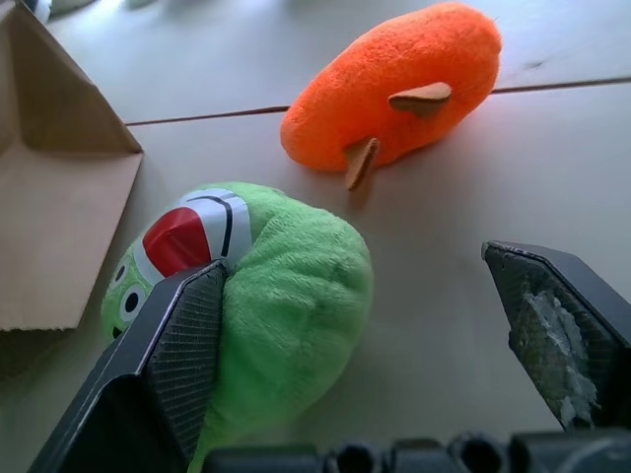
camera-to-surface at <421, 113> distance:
14 centimetres
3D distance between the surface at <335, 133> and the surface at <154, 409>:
12 centimetres
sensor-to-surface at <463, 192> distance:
14 centimetres
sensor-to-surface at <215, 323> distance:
9 centimetres
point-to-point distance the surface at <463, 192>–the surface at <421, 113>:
3 centimetres
